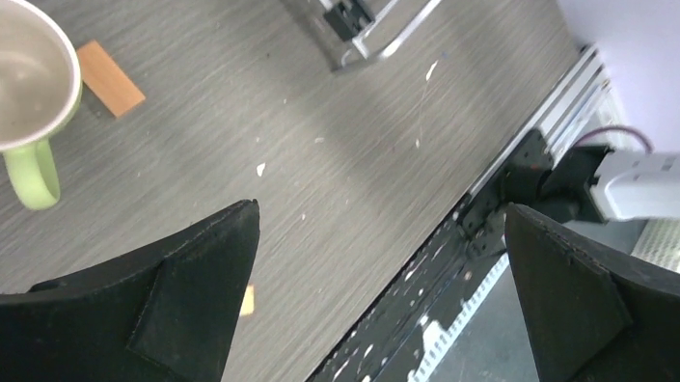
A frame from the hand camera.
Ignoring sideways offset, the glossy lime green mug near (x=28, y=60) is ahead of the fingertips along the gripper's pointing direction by 15.2 cm.
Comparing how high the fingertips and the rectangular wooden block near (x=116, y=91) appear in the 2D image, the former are lower.
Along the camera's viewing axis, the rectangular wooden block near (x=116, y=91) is 29.6 cm out.
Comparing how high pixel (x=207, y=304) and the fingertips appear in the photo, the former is lower.
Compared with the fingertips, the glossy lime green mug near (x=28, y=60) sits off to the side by 24.5 cm to the left.
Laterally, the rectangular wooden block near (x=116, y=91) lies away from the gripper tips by 19.2 cm to the left.
